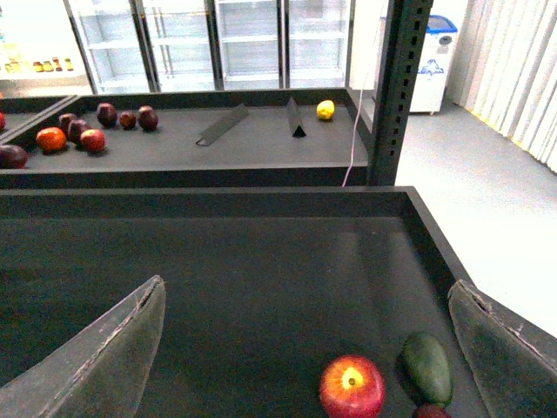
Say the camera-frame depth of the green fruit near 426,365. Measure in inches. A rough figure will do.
The camera is 18 in from the green fruit near 426,365.
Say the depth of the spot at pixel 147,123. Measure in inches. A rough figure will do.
The camera is 53 in from the spot at pixel 147,123.
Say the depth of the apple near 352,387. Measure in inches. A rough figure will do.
The camera is 16 in from the apple near 352,387.
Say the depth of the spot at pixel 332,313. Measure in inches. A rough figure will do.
The camera is 23 in from the spot at pixel 332,313.
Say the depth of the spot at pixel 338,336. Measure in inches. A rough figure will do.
The camera is 22 in from the spot at pixel 338,336.
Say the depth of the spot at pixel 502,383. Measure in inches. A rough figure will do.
The camera is 3 in from the spot at pixel 502,383.
